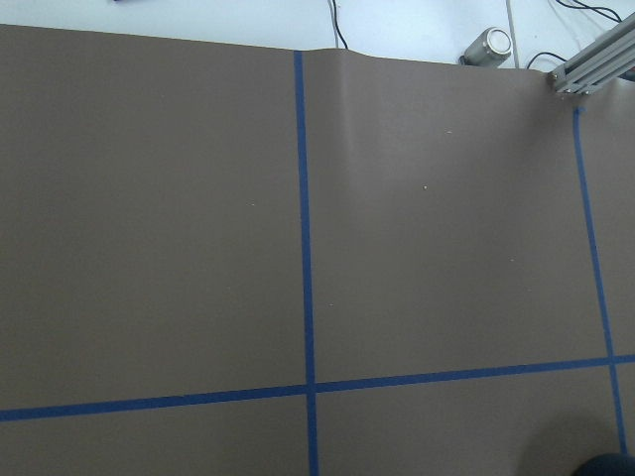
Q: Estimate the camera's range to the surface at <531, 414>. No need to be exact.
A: 56 cm.
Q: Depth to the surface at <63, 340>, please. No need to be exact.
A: 45 cm.
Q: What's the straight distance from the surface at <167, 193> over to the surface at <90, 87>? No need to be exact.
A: 14 cm.
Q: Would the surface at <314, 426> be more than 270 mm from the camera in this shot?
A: Yes.
